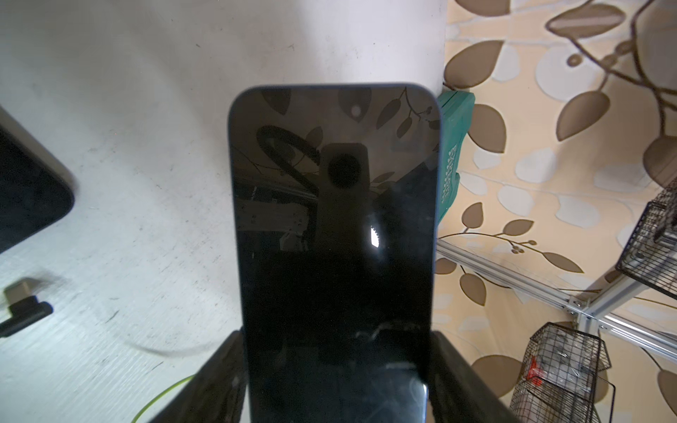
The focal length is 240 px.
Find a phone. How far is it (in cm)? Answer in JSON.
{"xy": [335, 150], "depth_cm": 7.8}
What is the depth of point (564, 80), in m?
0.362
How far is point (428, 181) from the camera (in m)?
0.080
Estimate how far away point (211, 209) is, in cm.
18.0
